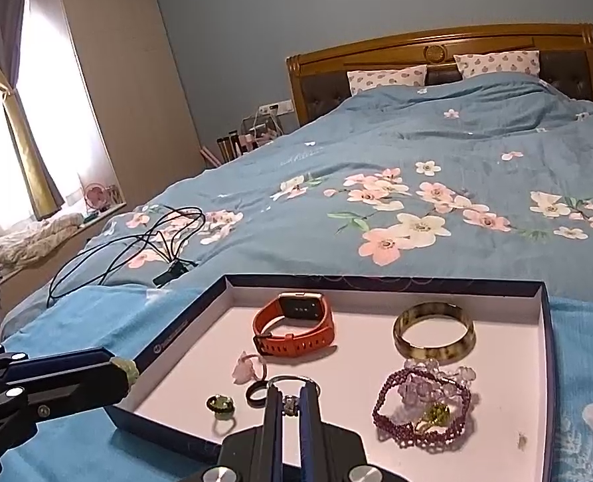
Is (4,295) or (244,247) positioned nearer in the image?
(244,247)

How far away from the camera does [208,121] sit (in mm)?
2957

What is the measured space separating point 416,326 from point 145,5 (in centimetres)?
314.0

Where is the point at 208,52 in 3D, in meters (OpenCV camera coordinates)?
(-0.610, -1.375, 2.668)

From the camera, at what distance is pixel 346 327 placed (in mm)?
327

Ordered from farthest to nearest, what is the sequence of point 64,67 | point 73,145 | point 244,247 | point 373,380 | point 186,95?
point 186,95 > point 73,145 > point 64,67 > point 244,247 > point 373,380

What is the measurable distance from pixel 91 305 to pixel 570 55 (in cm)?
221.7

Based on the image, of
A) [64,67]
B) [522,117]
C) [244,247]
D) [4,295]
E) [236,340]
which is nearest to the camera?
[236,340]

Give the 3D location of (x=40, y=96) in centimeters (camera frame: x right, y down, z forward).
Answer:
(-165.0, -101.6, 218.8)

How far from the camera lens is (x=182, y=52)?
9.075ft

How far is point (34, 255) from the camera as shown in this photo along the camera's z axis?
192.1 centimetres

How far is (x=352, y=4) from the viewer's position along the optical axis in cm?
208.3

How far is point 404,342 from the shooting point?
0.909 ft

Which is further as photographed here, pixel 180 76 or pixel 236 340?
pixel 180 76

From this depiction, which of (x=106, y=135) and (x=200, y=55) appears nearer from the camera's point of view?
(x=106, y=135)

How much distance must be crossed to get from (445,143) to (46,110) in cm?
242.3

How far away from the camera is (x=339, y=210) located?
0.684 meters

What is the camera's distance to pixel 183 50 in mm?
2750

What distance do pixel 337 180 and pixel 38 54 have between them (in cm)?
248.8

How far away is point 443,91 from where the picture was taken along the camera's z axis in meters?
1.760

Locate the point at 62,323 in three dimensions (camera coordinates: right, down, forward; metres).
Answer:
(-0.311, 0.101, 0.470)

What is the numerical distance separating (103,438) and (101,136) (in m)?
2.489

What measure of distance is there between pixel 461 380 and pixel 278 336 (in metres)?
0.142
